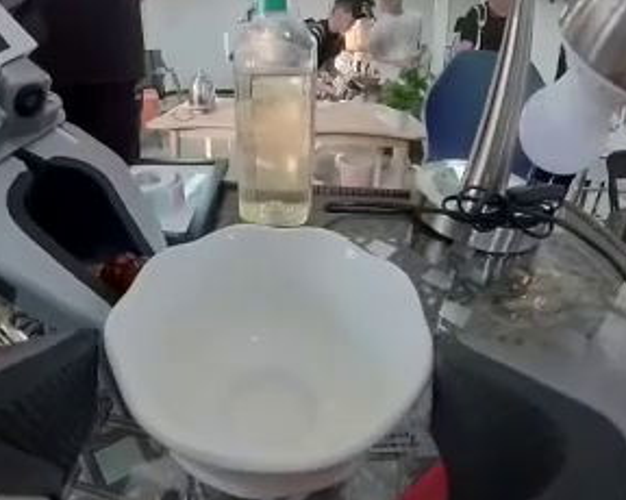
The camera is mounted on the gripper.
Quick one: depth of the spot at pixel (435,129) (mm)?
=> 1031 mm
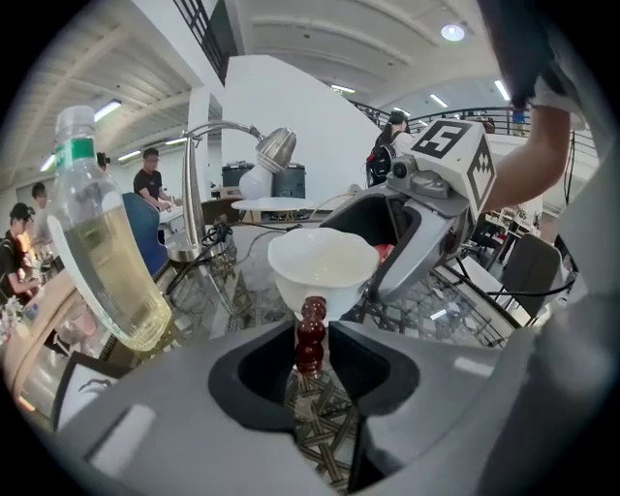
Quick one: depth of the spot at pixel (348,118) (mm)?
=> 2457 mm
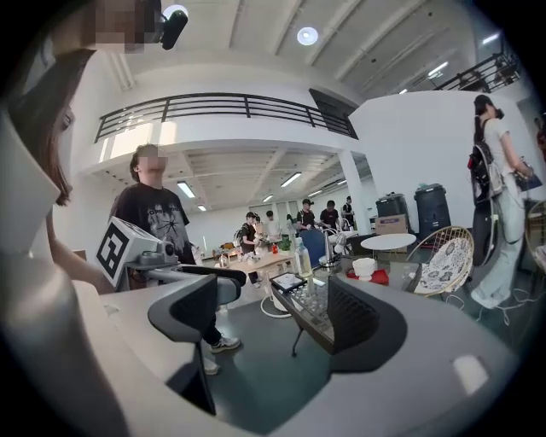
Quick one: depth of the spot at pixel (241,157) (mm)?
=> 2743 mm
